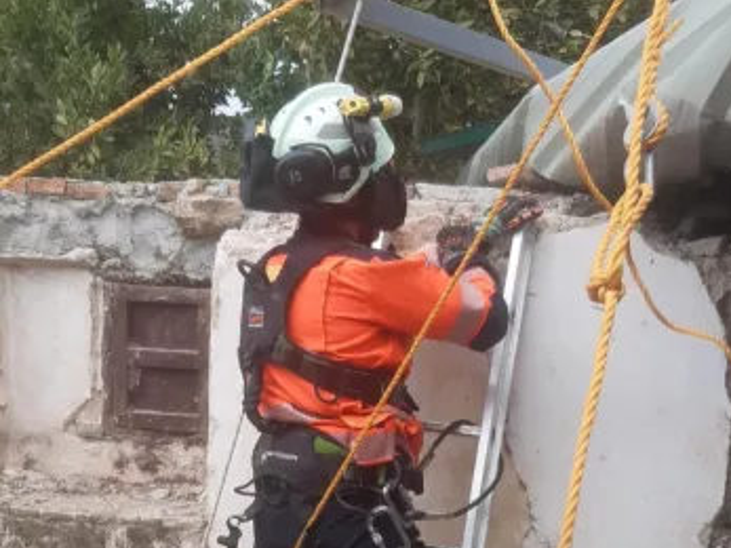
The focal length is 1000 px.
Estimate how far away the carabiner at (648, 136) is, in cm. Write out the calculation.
Edges: (658, 102), (652, 189)
Real size ≈ 18.6 cm
Size in pixels = √((658 − 652)² + (189 − 102)²) = 87 px
Distance from the camera = focal length × real size ÷ size in pixels = 1000 × 18.6 ÷ 87 = 213.8 cm
